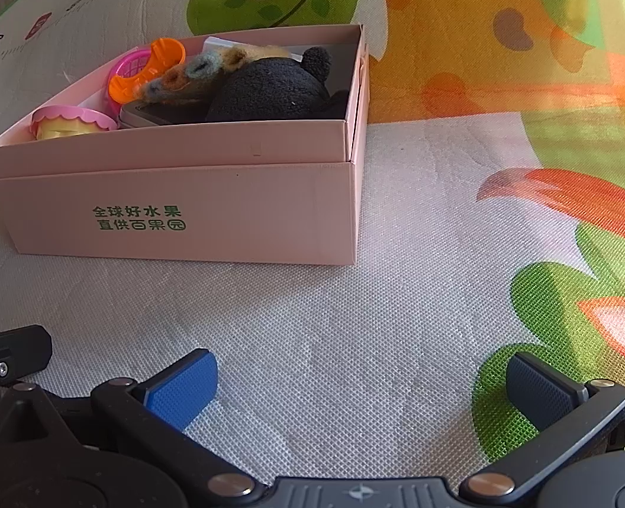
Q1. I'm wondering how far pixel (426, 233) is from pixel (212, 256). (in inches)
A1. 4.1 in

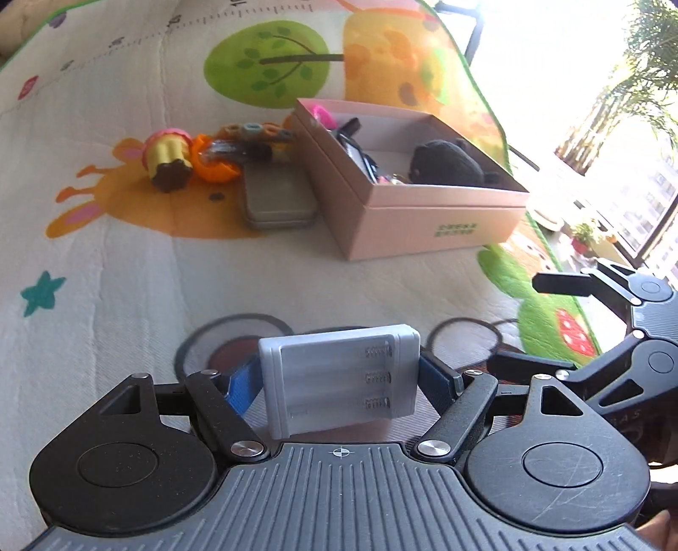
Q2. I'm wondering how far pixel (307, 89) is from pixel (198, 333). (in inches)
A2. 13.4 in

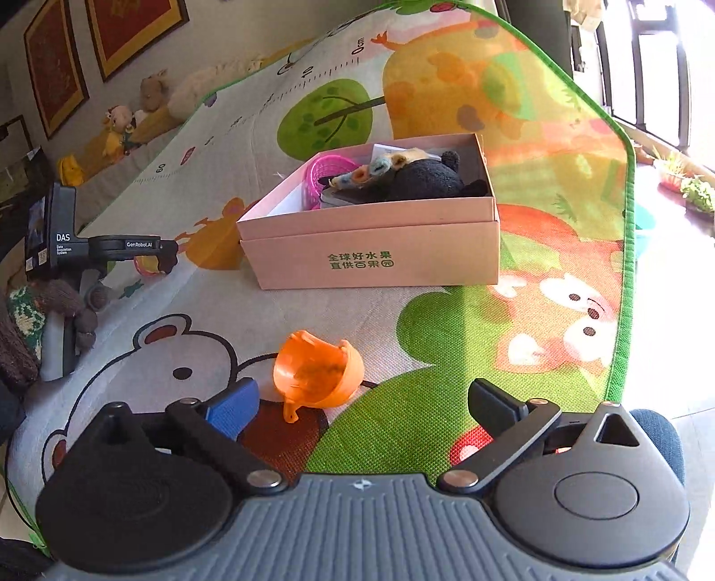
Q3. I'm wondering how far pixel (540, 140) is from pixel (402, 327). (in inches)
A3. 12.9 in

